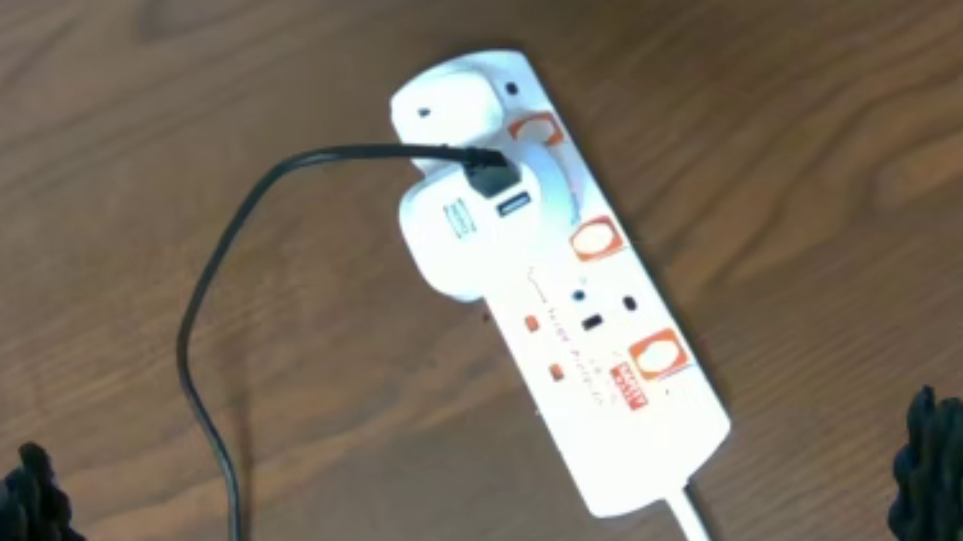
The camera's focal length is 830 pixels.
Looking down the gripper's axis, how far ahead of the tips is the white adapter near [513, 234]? 21.6 centimeters.
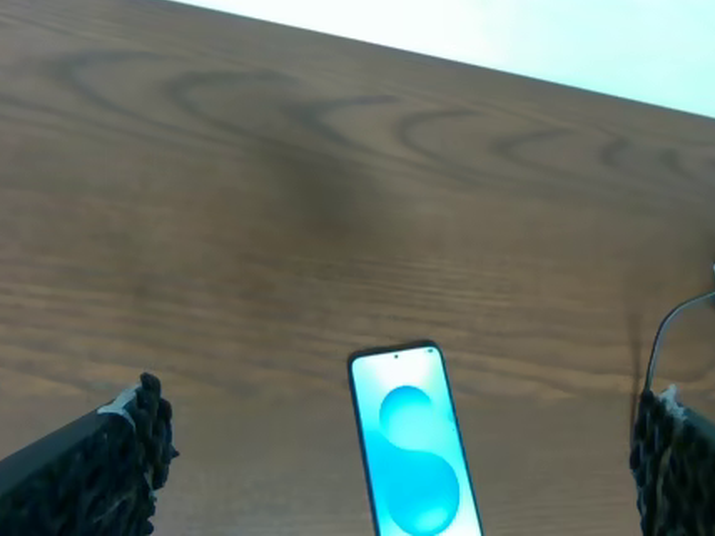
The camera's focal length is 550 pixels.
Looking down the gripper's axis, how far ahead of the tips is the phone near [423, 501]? 18.8 centimeters.
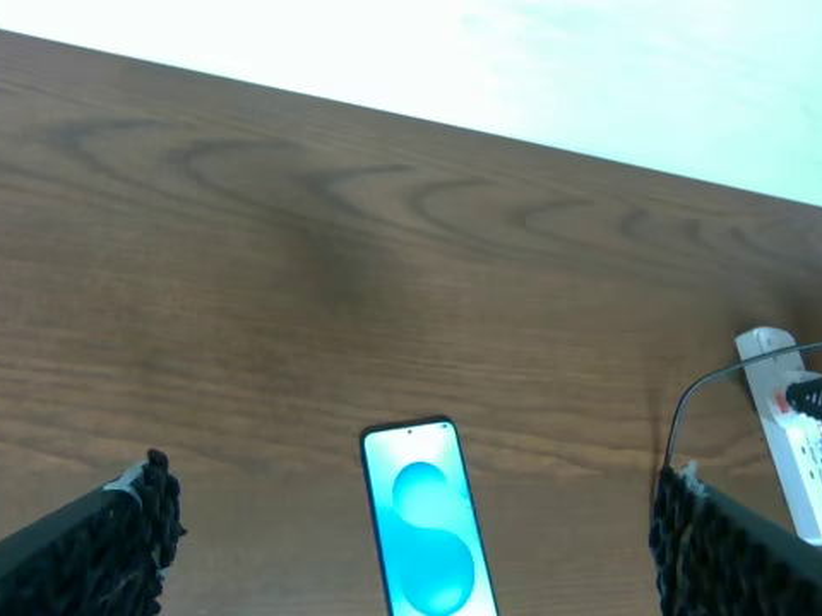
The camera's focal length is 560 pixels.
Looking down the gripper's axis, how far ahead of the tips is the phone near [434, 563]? 19.5 centimeters.
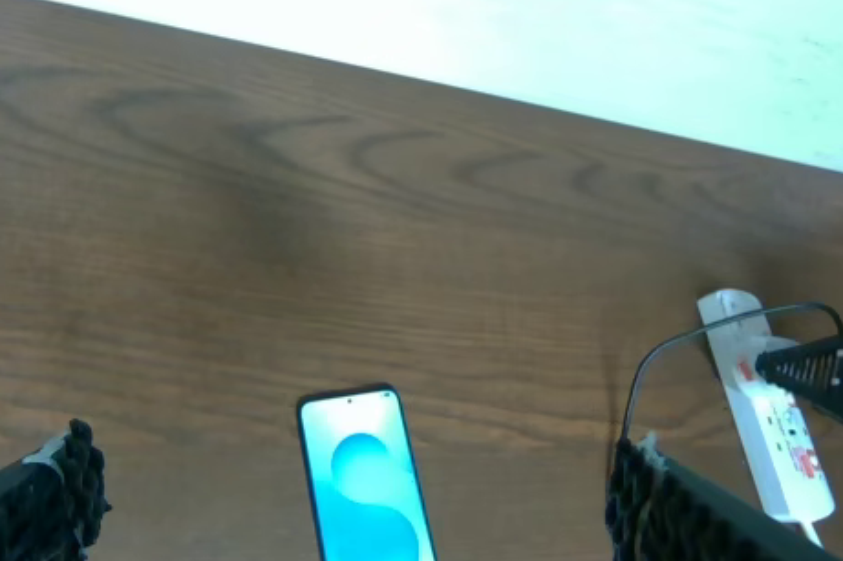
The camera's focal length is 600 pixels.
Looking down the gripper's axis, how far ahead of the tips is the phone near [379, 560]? 18.8 centimeters.
